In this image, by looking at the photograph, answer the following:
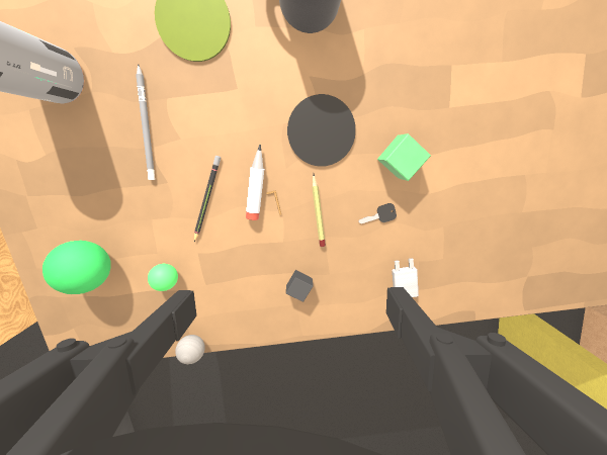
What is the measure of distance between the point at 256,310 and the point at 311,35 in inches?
15.74

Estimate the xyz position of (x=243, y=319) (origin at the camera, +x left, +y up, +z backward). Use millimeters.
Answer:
(97, -149, -470)

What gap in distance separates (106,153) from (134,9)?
18.1 centimetres

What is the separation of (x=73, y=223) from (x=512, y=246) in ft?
2.170

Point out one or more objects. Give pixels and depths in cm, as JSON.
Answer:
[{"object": "block", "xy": [404, 157], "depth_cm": 37.0}, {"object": "hex key", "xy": [276, 200], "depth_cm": 42.0}, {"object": "coaster", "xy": [321, 129], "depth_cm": 39.6}, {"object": "pencil", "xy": [318, 211], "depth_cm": 42.0}, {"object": "marker", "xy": [255, 187], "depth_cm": 39.9}, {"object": "cube", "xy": [299, 285], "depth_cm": 42.5}]

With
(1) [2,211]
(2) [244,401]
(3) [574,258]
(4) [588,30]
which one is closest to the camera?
(4) [588,30]

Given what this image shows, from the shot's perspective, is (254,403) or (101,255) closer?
(101,255)

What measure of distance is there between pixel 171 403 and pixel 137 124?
5.356 ft

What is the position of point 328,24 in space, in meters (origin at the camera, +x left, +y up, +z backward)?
(-0.031, 0.253, -0.363)

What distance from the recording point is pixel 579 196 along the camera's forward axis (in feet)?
1.414

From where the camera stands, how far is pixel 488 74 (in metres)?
0.386

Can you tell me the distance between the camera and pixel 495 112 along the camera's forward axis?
39.8 centimetres

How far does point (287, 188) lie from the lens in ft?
1.374

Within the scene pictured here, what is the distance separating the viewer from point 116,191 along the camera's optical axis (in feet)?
1.361

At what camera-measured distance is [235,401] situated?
5.060ft

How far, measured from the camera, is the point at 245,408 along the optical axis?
5.103 feet

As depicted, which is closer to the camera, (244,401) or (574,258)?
(574,258)

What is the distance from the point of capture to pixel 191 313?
0.406 feet
